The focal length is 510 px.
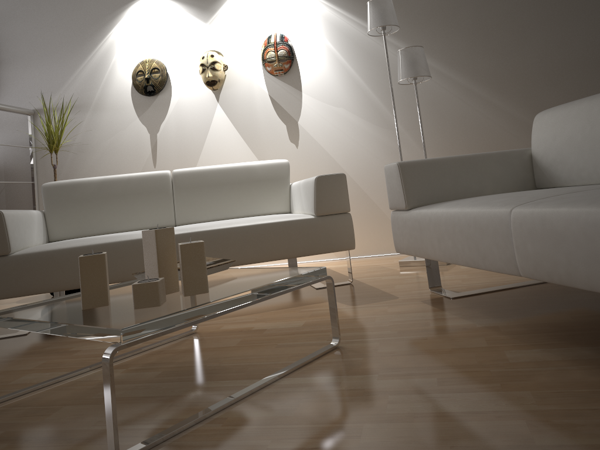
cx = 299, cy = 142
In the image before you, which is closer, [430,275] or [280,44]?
[430,275]

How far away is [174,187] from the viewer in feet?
10.0

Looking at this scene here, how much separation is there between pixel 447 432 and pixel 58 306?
3.48ft

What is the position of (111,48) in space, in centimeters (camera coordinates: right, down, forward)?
(-158, -79, 431)

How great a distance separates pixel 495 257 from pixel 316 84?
101 inches

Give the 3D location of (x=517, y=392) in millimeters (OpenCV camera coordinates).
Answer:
(472, 542, 1112)

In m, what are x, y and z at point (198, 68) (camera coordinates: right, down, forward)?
(-0.81, -0.60, 4.12)

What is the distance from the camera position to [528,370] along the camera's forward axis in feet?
4.03

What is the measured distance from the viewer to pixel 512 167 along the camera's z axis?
7.30ft

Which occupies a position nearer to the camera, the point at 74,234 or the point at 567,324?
the point at 567,324

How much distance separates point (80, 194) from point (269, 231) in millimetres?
1207

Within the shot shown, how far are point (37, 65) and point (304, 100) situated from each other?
2.41 m

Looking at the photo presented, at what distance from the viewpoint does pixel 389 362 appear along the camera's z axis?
140 cm

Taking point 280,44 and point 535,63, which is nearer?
point 535,63

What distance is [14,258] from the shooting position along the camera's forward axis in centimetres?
226

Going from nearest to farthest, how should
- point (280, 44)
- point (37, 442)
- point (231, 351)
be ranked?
point (37, 442)
point (231, 351)
point (280, 44)

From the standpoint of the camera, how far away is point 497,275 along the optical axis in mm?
2465

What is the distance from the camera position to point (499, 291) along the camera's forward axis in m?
2.11

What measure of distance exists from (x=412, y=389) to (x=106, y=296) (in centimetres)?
80

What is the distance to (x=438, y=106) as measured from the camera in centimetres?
367

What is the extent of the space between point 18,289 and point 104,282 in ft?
3.83

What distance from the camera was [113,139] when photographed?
424cm

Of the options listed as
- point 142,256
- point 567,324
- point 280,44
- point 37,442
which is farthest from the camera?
point 280,44
